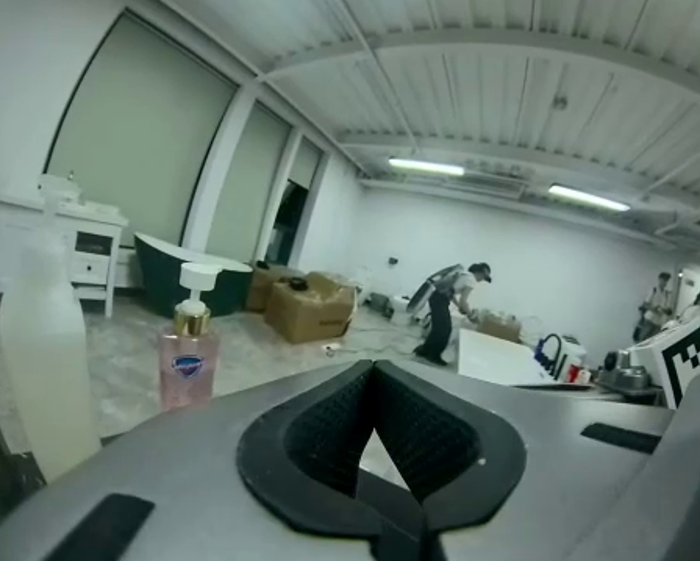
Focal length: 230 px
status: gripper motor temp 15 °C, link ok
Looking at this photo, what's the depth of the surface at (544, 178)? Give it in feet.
9.1ft
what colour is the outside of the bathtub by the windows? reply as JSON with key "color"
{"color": "dark green"}
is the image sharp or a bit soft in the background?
The background looks a bit soft and grainy.
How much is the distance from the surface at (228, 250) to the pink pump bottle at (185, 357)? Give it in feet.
10.2ft
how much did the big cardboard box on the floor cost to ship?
I can't tell the shipping cost from a photo.
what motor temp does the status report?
The status reports a gripper motor temp of 15 °C.
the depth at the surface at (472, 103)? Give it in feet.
6.4ft
